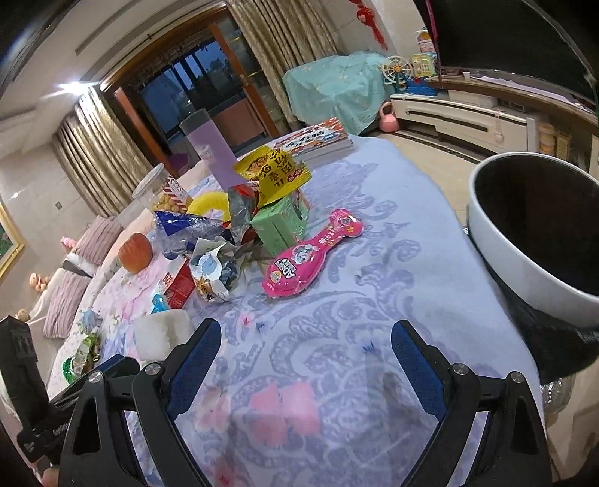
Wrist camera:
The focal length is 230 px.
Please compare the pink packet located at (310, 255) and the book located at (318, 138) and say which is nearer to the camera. pink packet
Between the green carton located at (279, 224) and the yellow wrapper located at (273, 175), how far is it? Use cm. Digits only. 5.0
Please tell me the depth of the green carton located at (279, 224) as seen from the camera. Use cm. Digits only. 21.0
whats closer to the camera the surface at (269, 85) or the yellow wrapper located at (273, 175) yellow wrapper located at (273, 175)
